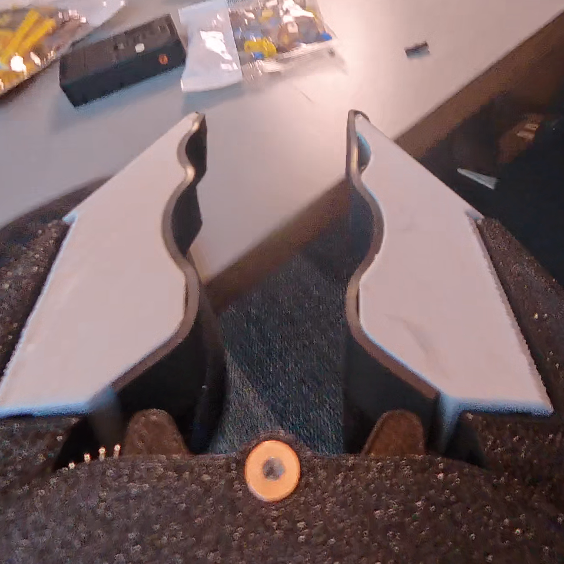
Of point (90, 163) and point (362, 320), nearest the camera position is point (362, 320).
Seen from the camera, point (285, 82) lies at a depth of 0.330 m.
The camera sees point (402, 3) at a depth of 0.351 m.
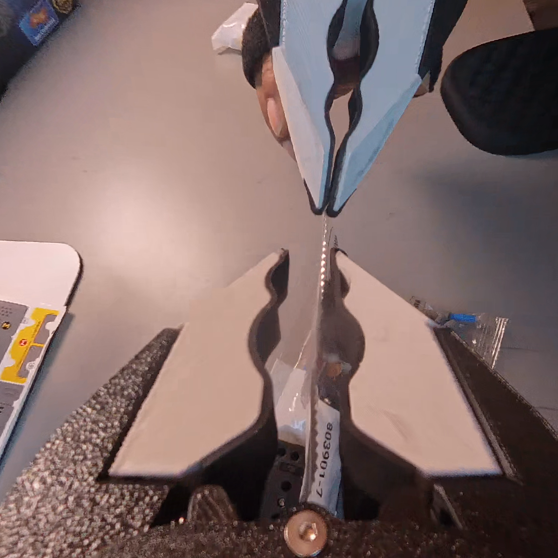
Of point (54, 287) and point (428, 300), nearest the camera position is point (428, 300).
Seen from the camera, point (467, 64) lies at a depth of 0.328 m.
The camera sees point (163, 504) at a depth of 0.060 m.
